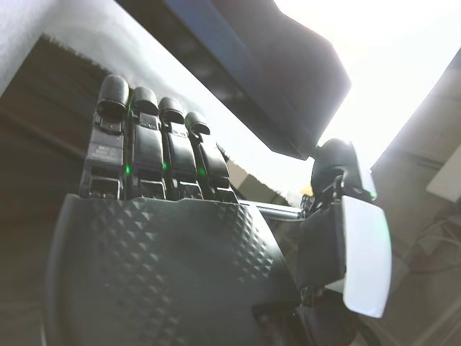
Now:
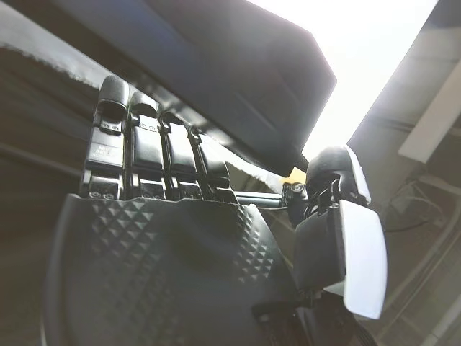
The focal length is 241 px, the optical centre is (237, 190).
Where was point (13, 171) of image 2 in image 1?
[61, 166]
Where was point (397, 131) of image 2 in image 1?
[425, 168]
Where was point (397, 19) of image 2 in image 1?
[422, 55]
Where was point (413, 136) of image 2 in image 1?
[442, 174]
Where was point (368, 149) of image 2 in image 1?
[394, 184]
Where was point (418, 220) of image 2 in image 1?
[446, 262]
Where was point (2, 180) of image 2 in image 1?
[51, 172]
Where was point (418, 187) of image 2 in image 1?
[447, 227]
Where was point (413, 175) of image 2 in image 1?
[441, 214]
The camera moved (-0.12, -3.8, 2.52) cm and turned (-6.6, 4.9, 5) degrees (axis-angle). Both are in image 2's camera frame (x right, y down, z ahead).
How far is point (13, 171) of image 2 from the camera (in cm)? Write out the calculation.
Match in image 1: (61, 166)
Lens distortion: too large to triangulate
Depth ≈ 43.4 cm
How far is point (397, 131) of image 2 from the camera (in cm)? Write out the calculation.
Match in image 1: (425, 168)
Lens distortion: small
Without the rotation = (425, 168) rotated by (6.6, -4.9, -5) degrees = (394, 127)
Parallax in y = 127 - 131 = -4 px, too small to triangulate
Depth ≈ 190.5 cm
